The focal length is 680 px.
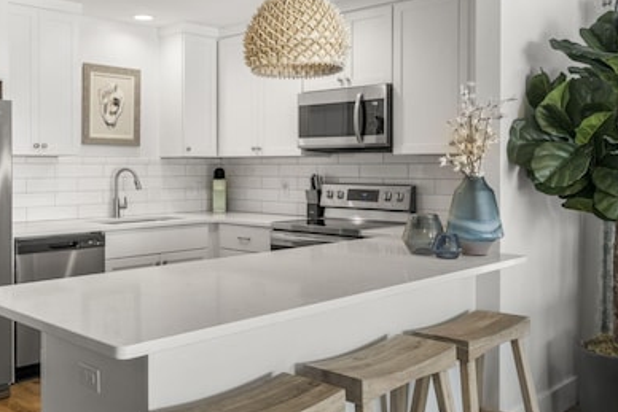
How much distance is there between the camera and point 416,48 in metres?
4.25

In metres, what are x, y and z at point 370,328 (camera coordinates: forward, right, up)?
(2.59, 0.22, -0.45)

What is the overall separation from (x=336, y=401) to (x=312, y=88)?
3.24 m

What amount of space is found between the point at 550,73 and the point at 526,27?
336mm

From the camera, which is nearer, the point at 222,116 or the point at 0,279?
the point at 0,279

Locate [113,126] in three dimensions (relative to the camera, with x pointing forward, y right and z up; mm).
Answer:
(5039, -1476, 602)

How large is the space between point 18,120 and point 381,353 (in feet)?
10.1

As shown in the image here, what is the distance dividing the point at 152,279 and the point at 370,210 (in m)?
2.70

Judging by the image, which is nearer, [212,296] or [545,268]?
[212,296]

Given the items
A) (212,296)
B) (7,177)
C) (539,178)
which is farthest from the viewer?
(7,177)

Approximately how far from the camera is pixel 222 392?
202 centimetres

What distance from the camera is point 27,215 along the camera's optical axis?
15.4 feet

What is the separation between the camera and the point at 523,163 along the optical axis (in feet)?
10.8

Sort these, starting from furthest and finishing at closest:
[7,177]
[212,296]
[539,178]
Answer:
1. [7,177]
2. [539,178]
3. [212,296]

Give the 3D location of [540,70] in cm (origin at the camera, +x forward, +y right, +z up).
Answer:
(352, 115, 68)

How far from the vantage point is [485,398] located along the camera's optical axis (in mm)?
3407

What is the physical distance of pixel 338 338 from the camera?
245cm

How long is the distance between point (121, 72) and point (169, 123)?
1.78ft

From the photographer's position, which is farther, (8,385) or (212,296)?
(8,385)

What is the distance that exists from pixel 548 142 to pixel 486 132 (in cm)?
42

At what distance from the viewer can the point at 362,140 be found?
14.7ft

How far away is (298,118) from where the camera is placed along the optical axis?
16.0ft

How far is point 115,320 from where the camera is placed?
1.75 m
